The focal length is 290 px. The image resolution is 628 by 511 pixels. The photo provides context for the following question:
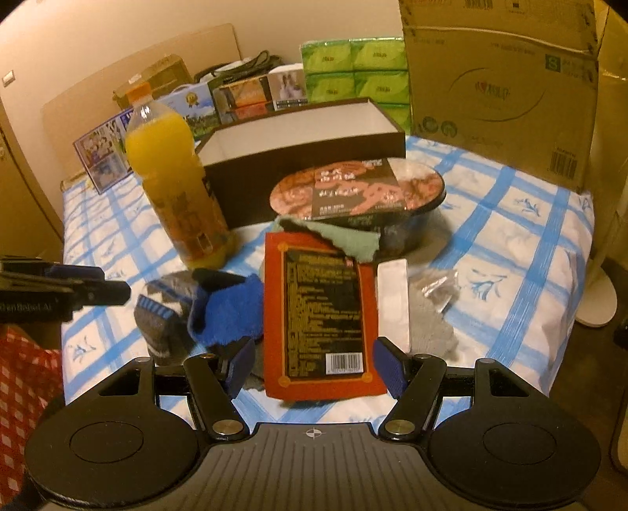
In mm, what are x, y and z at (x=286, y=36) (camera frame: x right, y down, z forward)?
(-151, -1304, 1241)

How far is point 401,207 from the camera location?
11.40 inches

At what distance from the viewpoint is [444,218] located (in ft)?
1.280

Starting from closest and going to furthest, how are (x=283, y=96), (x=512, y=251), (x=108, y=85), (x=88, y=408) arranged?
(x=88, y=408), (x=512, y=251), (x=283, y=96), (x=108, y=85)

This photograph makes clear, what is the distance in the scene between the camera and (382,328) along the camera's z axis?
0.267 metres

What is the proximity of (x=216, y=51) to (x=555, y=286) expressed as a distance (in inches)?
82.75

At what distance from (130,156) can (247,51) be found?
5.908 ft

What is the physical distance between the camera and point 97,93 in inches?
42.95

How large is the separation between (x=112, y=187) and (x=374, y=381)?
1015 millimetres

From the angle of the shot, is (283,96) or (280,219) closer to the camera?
(280,219)

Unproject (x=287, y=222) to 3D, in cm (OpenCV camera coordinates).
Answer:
(-2.6, -5.0, 29.3)

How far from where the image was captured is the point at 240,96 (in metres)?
0.791

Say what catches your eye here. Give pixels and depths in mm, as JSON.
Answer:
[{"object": "red packet", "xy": [317, 311], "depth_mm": 266}, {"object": "blue sock", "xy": [227, 311], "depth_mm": 255}]

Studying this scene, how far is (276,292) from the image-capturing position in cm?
26.2

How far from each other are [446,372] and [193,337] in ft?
0.719

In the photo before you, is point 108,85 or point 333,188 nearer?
point 333,188

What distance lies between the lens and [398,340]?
0.840 feet

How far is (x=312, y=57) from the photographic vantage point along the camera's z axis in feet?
1.914
